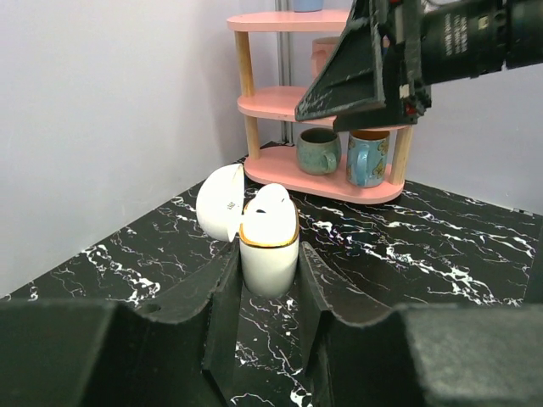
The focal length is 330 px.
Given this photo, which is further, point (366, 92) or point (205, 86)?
point (205, 86)

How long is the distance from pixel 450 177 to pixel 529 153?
0.528 ft

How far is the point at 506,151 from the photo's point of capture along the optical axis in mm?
704

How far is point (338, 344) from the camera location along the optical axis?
0.05 meters

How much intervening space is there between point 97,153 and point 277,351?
485 millimetres

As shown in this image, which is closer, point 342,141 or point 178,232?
point 178,232

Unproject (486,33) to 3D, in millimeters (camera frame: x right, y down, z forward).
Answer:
(151, -123, 231)

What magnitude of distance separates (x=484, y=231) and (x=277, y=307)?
0.43 m

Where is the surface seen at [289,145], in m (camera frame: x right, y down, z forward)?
(0.053, -0.190, 1.025)

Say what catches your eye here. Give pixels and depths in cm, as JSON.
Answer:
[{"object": "charging case", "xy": [268, 247], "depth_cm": 11.7}]

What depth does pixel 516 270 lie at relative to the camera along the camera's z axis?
21.78 inches

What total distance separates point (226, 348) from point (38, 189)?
618mm

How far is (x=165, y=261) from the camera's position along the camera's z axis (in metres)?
0.63

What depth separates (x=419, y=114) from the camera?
0.29 m

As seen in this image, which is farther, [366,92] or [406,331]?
[366,92]

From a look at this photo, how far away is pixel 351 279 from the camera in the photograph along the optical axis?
1.843 feet

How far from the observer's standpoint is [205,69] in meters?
0.75

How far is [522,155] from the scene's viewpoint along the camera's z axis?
690 millimetres
